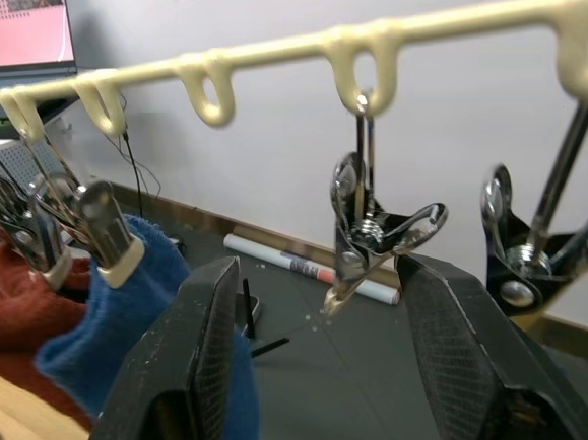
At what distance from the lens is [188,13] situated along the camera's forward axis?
90.7 centimetres

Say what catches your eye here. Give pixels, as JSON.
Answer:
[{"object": "empty clip", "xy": [369, 231]}]

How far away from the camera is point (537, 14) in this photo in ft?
0.240

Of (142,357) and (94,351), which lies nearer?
(142,357)

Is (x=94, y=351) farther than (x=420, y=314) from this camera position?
Yes

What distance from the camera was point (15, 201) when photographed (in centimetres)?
16.2

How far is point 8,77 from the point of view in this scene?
1.092 meters

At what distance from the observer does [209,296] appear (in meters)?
0.077

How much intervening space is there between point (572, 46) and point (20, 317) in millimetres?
194

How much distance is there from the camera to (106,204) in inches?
5.41

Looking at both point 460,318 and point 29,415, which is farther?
point 29,415

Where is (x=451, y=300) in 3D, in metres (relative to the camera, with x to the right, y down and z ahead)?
(0.029, 0.015, 0.074)

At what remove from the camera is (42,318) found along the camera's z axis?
0.154m

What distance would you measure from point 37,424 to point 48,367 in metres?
0.211

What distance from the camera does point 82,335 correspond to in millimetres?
149

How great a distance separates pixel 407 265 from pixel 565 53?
54 mm

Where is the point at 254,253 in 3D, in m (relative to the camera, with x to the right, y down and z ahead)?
(-0.131, 0.112, 1.301)

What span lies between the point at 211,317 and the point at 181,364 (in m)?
0.012
